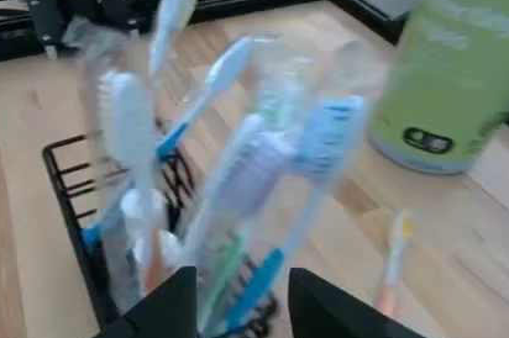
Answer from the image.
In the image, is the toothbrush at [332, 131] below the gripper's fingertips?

No

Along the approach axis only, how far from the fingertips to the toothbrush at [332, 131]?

About 1.1in

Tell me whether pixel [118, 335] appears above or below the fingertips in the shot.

Below

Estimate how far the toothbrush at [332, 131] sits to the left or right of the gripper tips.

Right 1.1in

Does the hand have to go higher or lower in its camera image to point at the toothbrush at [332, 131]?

Up

